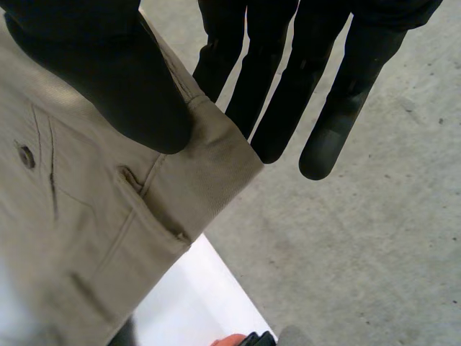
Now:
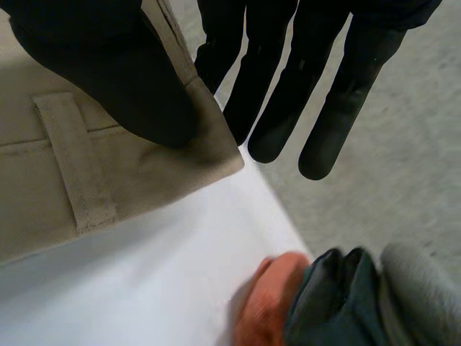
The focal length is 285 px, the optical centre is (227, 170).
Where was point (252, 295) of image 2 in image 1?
out of view
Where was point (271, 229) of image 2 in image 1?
[228, 314]
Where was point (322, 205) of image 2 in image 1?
[275, 286]
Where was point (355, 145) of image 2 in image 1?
[292, 237]
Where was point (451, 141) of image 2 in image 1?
[359, 230]
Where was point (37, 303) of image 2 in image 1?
out of view
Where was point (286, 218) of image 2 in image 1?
[247, 299]
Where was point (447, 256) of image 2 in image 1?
[379, 324]
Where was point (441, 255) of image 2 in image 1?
[374, 323]
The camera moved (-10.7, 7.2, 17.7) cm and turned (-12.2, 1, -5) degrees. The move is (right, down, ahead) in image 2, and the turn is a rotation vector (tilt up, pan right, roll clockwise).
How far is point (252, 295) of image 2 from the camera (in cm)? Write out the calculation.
Same point in image 1: out of view, so can't triangulate
Estimated depth ≈ 25.6 cm
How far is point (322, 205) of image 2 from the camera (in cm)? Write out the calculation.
Same point in image 1: (275, 286)
Lens distortion: small
Without the rotation = (275, 286) rotated by (12.2, -1, 5) degrees = (260, 223)
Disparity in x = 260 − 322 = -62 px
Pixels from centre = 260 − 227 = 33 px
Depth = (focal length × move right − pixels from centre × move ahead) / disparity = (285 × (-10.7) − 33 × 17.7) / (-62) = (-3049.5 − 584.1) / (-62) = -3633.6 / (-62) = 58.6 cm
